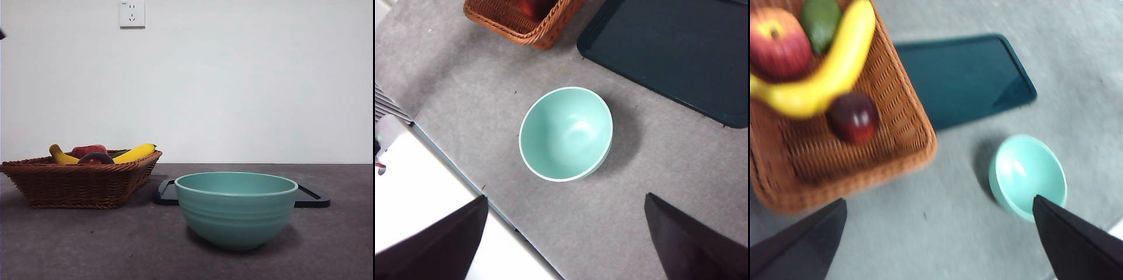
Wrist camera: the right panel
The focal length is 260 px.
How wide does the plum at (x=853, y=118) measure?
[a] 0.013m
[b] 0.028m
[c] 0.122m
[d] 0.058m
[d] 0.058m
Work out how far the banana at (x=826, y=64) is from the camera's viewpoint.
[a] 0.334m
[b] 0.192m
[a] 0.334m
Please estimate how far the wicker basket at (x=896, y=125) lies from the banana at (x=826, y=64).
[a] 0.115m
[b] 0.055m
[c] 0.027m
[a] 0.115m
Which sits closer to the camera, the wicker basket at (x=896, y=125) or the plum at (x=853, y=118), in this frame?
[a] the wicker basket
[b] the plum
[b] the plum
